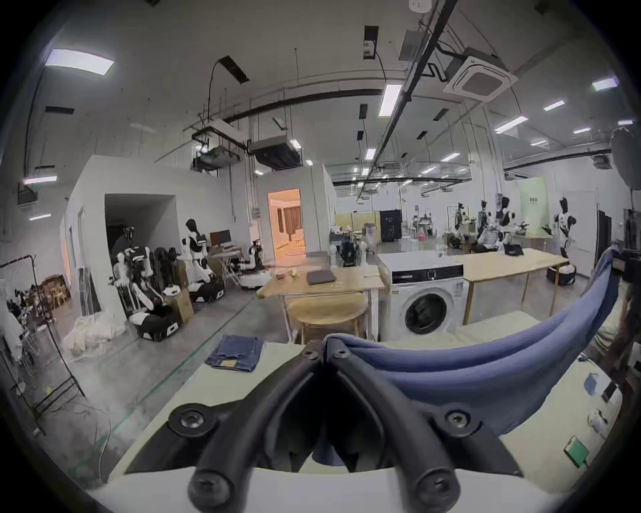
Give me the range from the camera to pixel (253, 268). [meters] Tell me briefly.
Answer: Seen from the camera, pixel (253, 268) lies at a depth of 3.55 metres.
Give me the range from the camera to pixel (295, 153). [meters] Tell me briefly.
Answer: Seen from the camera, pixel (295, 153) lies at a depth of 5.31 metres.
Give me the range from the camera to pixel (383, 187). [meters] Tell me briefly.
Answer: Seen from the camera, pixel (383, 187) lies at a depth of 7.57 metres.
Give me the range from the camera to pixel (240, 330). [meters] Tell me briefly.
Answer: Seen from the camera, pixel (240, 330) lies at a depth of 2.14 metres.
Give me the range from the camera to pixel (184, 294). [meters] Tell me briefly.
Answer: Seen from the camera, pixel (184, 294) lies at a depth of 2.42 metres.
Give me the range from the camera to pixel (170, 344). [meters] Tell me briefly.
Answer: Seen from the camera, pixel (170, 344) lies at a depth of 1.70 metres.
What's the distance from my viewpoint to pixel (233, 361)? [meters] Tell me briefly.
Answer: Looking through the camera, pixel (233, 361) is about 0.77 metres away.
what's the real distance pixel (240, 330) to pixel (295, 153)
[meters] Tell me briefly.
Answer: Pixel (240, 330) and pixel (295, 153) sit about 5.22 metres from each other.
